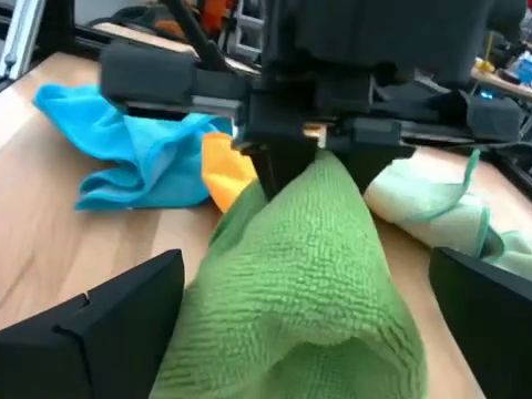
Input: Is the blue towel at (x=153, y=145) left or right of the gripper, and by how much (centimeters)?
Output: That's 10.7 cm to the left.
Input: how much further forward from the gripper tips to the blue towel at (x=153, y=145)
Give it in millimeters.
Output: Looks like 191 mm.
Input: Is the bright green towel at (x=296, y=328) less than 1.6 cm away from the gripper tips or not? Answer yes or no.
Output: no
